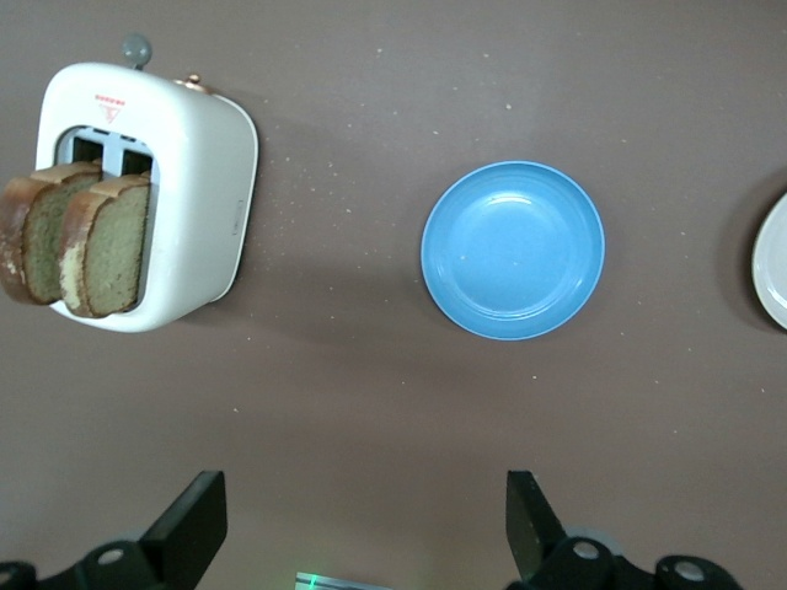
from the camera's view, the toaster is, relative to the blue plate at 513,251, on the left.
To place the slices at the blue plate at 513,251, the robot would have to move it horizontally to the right in the image.
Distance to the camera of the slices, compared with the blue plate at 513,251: closer.
